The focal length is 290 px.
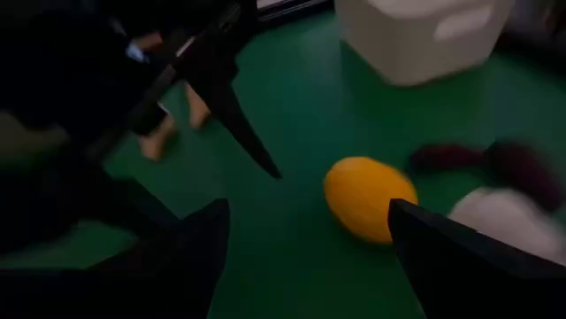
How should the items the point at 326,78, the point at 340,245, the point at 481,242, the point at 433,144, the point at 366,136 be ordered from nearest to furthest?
1. the point at 481,242
2. the point at 340,245
3. the point at 433,144
4. the point at 366,136
5. the point at 326,78

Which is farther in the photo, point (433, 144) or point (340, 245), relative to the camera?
point (433, 144)

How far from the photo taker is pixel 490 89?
0.296 metres

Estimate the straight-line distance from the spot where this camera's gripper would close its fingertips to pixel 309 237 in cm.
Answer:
11.4

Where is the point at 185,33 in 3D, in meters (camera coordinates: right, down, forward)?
(-0.054, -0.069, 0.156)

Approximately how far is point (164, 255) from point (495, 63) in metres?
0.396

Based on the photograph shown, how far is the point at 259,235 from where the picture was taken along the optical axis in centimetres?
22.6

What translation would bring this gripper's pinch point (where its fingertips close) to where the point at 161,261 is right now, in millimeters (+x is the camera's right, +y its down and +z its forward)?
(-37, 3, -48)

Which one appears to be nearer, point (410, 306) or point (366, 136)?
point (410, 306)

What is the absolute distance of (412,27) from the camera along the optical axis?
0.882 ft

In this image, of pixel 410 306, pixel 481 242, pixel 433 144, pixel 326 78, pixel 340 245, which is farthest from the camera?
pixel 326 78

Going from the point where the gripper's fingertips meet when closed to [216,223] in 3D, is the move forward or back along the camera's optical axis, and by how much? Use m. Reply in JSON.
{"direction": "back", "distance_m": 0.020}

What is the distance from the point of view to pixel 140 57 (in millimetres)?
145

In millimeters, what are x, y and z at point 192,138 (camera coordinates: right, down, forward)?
(-106, -26, 327)

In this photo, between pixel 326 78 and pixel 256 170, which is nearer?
pixel 256 170

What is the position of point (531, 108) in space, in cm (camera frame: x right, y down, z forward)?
(23.0, -4.9, 26.6)

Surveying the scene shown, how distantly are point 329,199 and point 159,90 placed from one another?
0.407 ft

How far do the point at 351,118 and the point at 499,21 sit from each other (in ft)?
0.564

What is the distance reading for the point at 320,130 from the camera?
0.981ft

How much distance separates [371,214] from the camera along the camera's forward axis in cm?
17.6

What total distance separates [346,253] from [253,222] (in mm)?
78

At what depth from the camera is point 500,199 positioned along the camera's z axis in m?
0.148

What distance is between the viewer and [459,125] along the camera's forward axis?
270 millimetres

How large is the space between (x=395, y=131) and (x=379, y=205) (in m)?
0.127

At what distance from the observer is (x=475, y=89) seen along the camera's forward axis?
11.82 inches

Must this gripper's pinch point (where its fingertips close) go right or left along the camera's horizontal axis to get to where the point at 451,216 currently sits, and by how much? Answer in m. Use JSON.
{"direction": "right", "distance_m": 0.083}

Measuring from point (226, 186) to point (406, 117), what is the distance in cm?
19.0
